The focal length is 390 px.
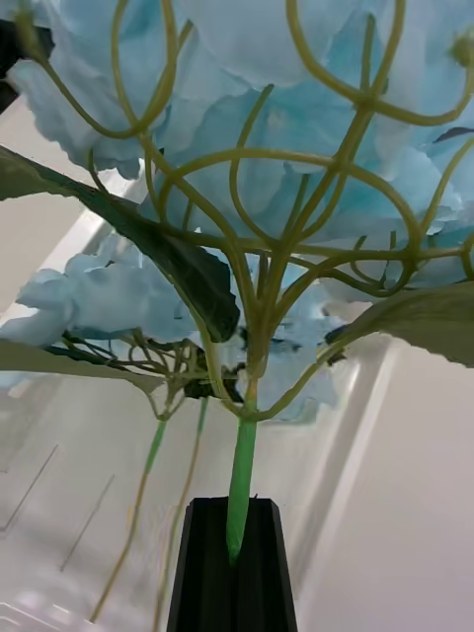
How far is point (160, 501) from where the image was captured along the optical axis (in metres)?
0.319

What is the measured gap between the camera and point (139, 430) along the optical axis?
330mm

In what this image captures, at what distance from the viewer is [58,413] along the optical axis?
1.050 ft

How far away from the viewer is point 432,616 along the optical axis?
1.121ft

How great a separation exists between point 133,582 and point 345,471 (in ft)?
0.663

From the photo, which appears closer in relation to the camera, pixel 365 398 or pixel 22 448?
pixel 22 448

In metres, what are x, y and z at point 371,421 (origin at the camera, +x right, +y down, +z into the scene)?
(0.135, 0.104, 0.380)

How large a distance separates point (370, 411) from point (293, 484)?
106 millimetres

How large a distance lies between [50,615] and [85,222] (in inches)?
12.57

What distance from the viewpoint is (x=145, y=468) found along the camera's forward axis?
32.3 centimetres

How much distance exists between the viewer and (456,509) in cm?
37.4

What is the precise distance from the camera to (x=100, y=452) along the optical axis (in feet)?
1.046

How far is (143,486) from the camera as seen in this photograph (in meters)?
0.319

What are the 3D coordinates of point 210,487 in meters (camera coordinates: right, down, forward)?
(-0.020, 0.147, 0.330)

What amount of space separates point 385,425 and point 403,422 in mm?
21

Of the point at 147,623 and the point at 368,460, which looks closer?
the point at 147,623

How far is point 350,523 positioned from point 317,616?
0.255 feet

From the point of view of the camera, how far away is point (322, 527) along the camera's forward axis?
0.341 meters

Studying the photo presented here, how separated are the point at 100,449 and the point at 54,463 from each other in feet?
0.117

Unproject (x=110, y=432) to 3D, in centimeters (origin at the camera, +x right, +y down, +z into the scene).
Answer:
(-10.5, 9.8, 32.5)
